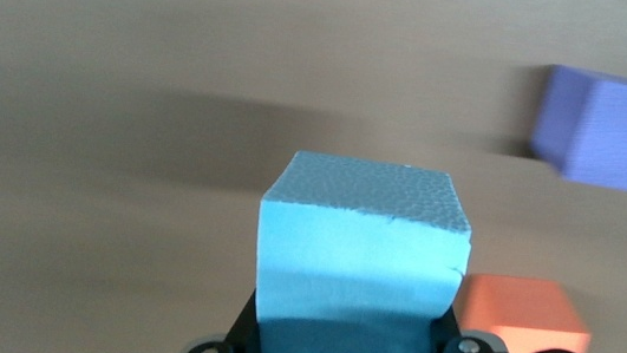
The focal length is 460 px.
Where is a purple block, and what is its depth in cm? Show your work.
Position in the image: (615, 130)
Opposite edges: (599, 185), (626, 81)
Size in pixels = √((626 − 599)² + (185 − 81)²) = 107 px
True size ≈ 6.0 cm
Distance from the camera = focal length × true size ÷ size in pixels = 460 × 6.0 ÷ 107 = 25.8 cm
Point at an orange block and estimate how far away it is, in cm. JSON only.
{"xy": [526, 318], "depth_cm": 31.0}
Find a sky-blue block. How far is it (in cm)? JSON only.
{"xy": [361, 263], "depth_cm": 12.1}
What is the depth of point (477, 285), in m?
0.341
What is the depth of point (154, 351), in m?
0.367
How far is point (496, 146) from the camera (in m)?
0.317
